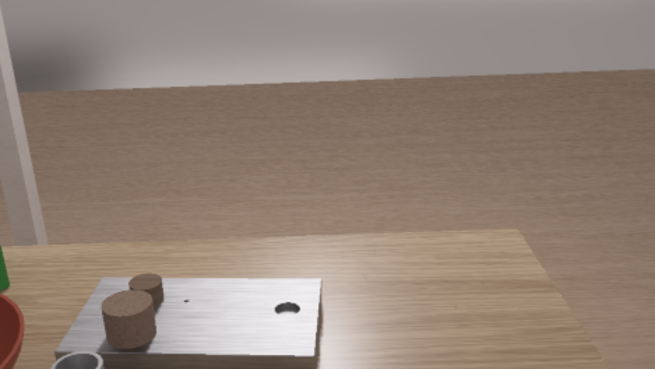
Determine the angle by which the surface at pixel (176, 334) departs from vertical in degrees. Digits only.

90

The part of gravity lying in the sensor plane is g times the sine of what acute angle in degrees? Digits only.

68

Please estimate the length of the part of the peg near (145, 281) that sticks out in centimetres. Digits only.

2

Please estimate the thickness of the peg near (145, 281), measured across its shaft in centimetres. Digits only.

3

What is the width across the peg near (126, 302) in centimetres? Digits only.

4

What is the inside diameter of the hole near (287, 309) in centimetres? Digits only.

2

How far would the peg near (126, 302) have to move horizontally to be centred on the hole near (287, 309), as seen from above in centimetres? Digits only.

12

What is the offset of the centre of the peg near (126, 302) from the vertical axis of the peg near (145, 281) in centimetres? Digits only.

5

